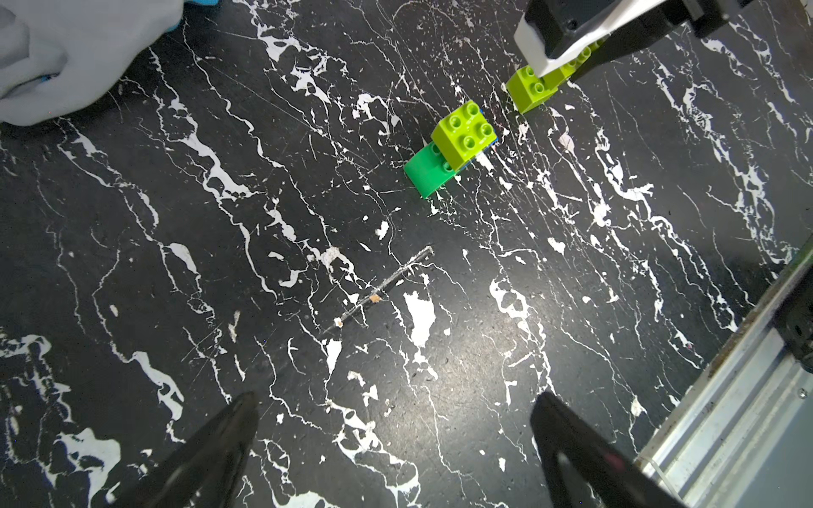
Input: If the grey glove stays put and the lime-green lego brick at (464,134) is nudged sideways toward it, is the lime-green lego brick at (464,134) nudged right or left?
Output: left
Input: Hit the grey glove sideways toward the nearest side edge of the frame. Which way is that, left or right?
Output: left
